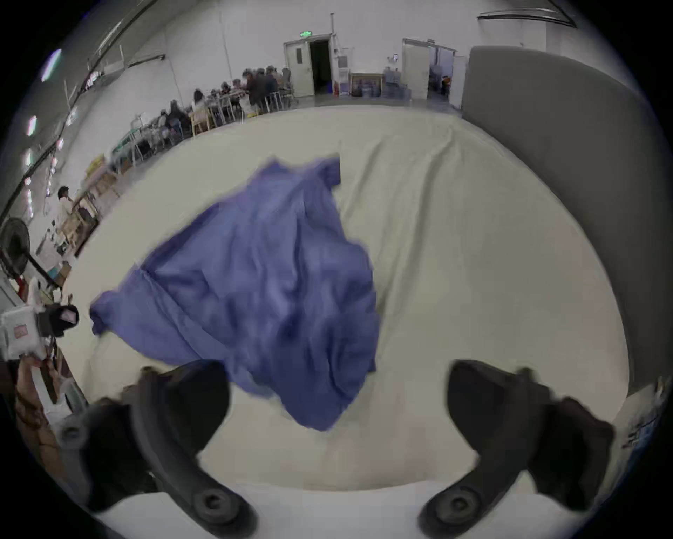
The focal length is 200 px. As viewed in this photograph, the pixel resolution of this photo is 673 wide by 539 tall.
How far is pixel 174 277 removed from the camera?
0.238 metres

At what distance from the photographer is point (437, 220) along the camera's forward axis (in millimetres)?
277

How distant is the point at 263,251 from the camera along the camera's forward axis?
241 mm

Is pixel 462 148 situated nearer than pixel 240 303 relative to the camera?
No

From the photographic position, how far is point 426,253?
0.797 feet

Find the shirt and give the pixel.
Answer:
(261, 290)

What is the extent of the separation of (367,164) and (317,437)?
1.505 feet

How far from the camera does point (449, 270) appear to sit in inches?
8.91

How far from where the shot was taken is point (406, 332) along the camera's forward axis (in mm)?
189

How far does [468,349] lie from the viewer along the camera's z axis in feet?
0.557

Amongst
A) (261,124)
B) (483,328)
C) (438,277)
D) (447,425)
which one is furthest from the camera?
(261,124)

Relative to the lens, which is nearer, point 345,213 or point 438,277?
point 438,277

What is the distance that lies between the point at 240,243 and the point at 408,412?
287mm

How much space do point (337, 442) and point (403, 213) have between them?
302mm

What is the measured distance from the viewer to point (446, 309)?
198 millimetres

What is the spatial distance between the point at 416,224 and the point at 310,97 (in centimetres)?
707.3

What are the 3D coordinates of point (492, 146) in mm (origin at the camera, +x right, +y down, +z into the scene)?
(611, -482, 520)

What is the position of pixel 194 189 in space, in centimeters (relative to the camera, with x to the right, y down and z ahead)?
(-37.7, -21.3, 41.6)
